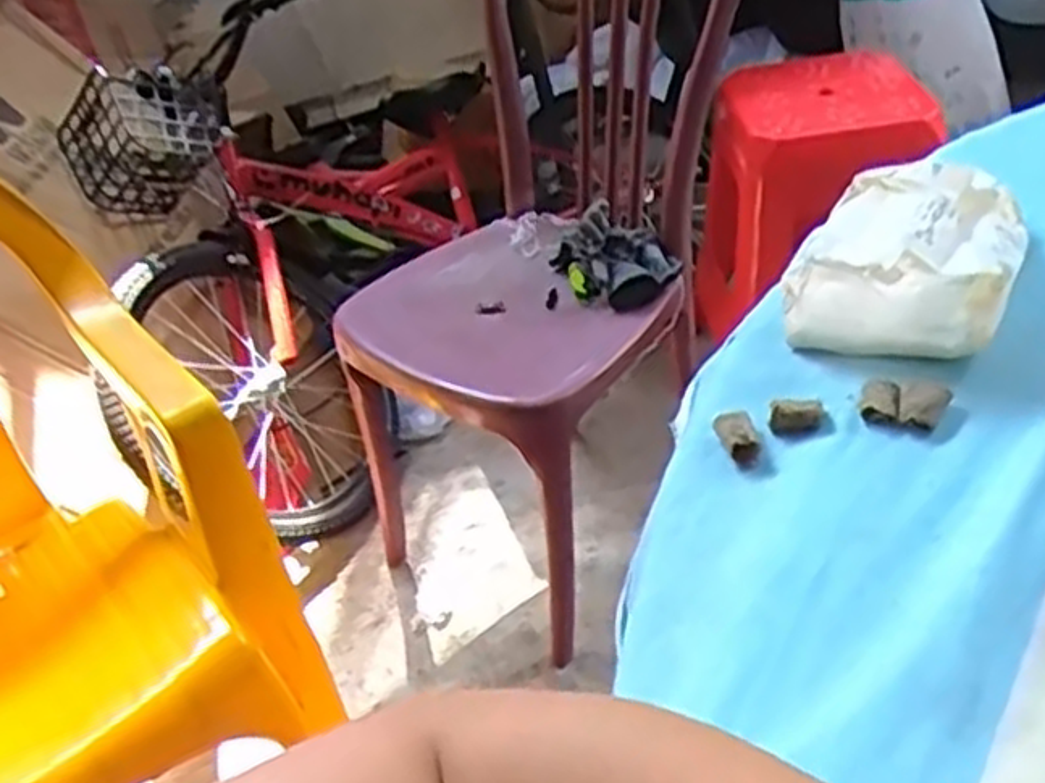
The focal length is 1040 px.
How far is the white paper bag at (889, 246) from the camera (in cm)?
53.1
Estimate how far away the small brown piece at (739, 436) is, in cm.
46.6
